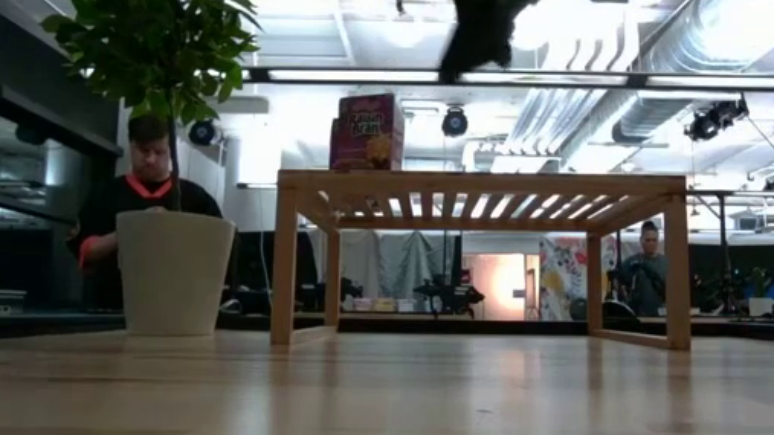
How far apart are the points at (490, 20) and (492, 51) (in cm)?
6.2
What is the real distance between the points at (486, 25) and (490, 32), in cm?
0.9
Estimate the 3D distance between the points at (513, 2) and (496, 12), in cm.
3.2
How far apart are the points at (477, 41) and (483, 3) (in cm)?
3.8
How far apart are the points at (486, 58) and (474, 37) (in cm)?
4.8
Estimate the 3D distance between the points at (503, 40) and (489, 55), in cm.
5.5
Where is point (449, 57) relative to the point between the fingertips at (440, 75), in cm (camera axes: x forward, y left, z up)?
-2.0, -1.0, 1.3
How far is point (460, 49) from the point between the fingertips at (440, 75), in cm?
3.9
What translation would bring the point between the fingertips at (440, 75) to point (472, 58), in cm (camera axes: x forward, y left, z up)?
0.7, -3.8, 2.3
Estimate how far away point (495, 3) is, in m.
0.50
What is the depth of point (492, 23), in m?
0.53
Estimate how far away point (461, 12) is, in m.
0.55
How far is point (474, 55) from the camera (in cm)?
59.6
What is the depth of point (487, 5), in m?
0.54
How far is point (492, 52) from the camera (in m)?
0.59
